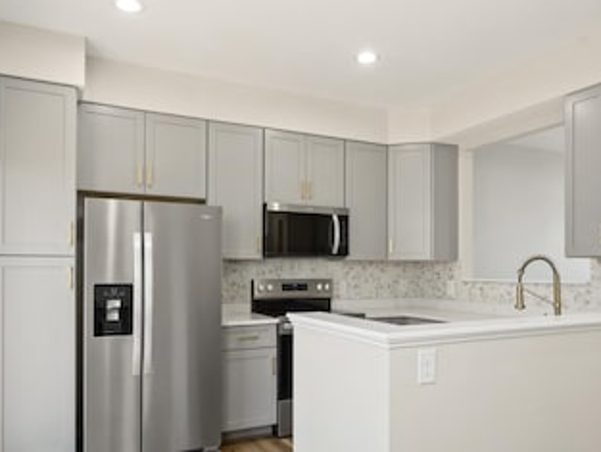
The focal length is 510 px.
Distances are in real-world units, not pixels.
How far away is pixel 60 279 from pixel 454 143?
332 centimetres

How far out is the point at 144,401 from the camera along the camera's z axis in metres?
3.12

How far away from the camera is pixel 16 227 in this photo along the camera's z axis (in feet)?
9.91

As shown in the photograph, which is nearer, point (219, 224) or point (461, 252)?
point (219, 224)

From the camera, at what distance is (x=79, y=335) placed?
319cm

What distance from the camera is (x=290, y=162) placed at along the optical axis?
416cm

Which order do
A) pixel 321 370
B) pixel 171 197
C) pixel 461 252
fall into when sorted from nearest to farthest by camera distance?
pixel 321 370 → pixel 171 197 → pixel 461 252

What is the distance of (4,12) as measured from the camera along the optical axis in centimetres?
302

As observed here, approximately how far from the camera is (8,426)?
9.44ft

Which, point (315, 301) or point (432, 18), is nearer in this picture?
point (432, 18)

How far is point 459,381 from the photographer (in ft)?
5.95

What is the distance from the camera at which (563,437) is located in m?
2.04

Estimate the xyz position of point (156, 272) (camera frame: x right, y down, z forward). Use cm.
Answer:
(-91, 31, 324)

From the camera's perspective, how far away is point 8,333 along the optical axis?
293cm

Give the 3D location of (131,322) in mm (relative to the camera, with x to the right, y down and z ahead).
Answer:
(-1054, 616, 3157)

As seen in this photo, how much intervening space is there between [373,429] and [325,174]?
9.19 ft

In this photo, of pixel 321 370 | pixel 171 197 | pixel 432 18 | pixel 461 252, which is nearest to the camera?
pixel 321 370

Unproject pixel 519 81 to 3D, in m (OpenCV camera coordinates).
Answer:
(1.55, -0.99, 3.65)

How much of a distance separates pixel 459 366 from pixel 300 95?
2988mm

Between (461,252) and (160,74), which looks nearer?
(160,74)

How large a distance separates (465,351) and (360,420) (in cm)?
47

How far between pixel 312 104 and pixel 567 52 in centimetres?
190

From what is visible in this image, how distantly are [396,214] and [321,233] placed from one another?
2.57 feet
